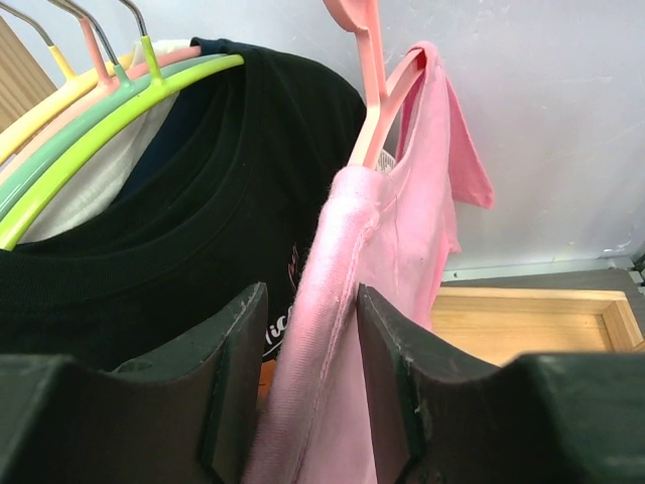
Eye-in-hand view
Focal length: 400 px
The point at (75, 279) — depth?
6.4 inches.
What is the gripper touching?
It has a pink piece of clothing between its dark fingers.
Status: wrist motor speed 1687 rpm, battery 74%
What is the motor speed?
1687 rpm
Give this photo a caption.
A robot gripper reaches in among clothes hanging on colourful hangers.
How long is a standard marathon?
About 42.2 km
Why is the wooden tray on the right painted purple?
The tray isn't purple; it is a light natural wood colour.
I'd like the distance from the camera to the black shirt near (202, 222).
8.5 inches.
